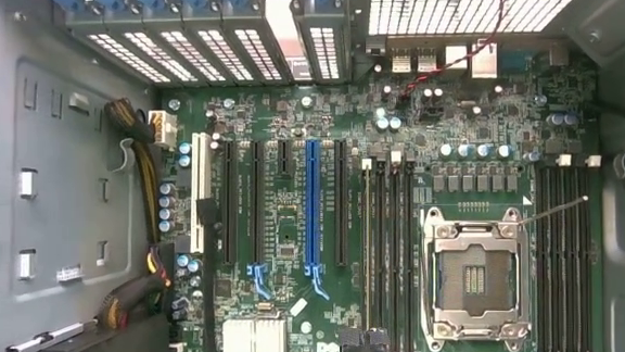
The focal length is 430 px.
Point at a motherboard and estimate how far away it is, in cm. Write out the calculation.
Position in the image: (377, 203)
Endpoints: (174, 242), (600, 234)
Apparent size = sqrt((600 - 174)^2 + (242 - 234)^2) = 426 px
Actual size ≈ 30.9 cm
Distance from the camera = focal length * actual size / apparent size = 430 * 30.9 / 426 = 31.2 cm
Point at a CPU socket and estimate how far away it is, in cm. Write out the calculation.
Position in the image: (473, 274)
Endpoints: (475, 222), (475, 339)
Apparent size = 339 - 222 = 117 px
Actual size ≈ 8.2 cm
Distance from the camera = focal length * actual size / apparent size = 430 * 8.2 / 117 = 30.1 cm
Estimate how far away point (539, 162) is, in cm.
30.1
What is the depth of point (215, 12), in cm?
21.0
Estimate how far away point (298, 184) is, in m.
0.32
